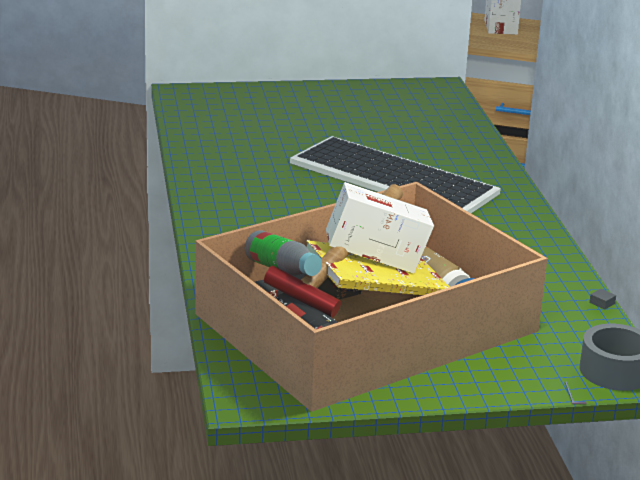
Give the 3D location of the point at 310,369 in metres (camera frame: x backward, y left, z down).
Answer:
(-1.871, 0.012, 0.167)

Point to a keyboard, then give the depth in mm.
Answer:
[389,171], 2549 mm

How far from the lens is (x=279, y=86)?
9.675ft

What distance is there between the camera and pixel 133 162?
14.012 ft

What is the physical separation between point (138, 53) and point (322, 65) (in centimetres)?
174.3

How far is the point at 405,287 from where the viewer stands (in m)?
2.029

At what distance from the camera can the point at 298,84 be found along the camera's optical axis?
2963mm

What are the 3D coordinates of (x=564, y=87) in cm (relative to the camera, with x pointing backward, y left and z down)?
(-290.3, -49.0, -30.6)

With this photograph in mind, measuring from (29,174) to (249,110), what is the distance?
4.968 ft

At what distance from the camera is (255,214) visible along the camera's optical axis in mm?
2414

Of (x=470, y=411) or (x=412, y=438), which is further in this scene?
(x=412, y=438)

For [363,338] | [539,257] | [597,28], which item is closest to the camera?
[363,338]

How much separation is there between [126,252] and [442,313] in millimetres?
1915

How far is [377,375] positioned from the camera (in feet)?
6.365

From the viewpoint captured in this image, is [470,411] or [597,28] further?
[597,28]

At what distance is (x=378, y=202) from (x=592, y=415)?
419 mm

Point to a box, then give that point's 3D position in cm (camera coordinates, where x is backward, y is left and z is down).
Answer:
[379, 228], at (-204.5, -8.4, -1.6)

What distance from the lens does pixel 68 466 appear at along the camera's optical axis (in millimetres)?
2921

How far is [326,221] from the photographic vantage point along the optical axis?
7.155 feet
